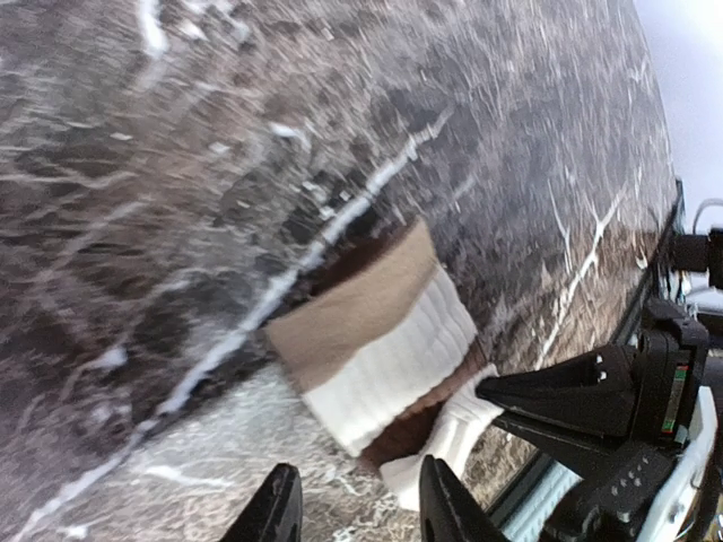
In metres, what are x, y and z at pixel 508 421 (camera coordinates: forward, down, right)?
(0.164, 0.071, 0.074)

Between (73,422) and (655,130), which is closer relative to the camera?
(73,422)

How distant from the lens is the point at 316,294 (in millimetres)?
140

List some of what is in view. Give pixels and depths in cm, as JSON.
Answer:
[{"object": "dark veined marble tabletop", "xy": [170, 169], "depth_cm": 10.8}]

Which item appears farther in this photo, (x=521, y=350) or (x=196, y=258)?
(x=521, y=350)

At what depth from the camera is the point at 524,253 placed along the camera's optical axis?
212mm

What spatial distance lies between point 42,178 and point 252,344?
0.088 m

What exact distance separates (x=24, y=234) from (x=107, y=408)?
60 millimetres

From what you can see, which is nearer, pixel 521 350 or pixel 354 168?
pixel 354 168

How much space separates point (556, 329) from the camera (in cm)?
24.5

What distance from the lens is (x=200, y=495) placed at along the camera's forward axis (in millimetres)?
120

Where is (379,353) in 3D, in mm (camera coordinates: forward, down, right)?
(145, 31, 10)

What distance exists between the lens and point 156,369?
110mm

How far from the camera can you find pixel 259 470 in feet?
0.434

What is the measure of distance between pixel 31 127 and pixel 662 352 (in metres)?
0.226

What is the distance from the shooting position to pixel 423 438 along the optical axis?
16.6 centimetres

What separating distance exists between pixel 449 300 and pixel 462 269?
2.6cm

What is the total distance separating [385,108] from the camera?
0.150 metres
